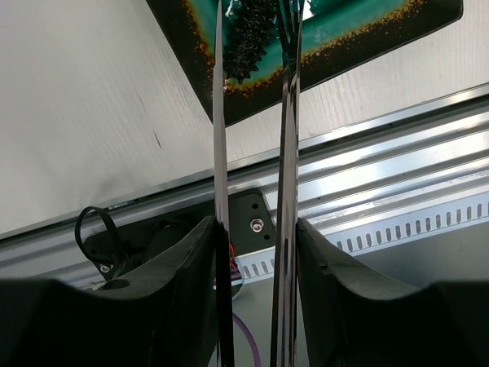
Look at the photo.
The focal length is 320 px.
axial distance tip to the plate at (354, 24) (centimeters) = 16.5
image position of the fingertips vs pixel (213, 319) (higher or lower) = higher
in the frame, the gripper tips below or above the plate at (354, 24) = below
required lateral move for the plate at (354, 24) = right
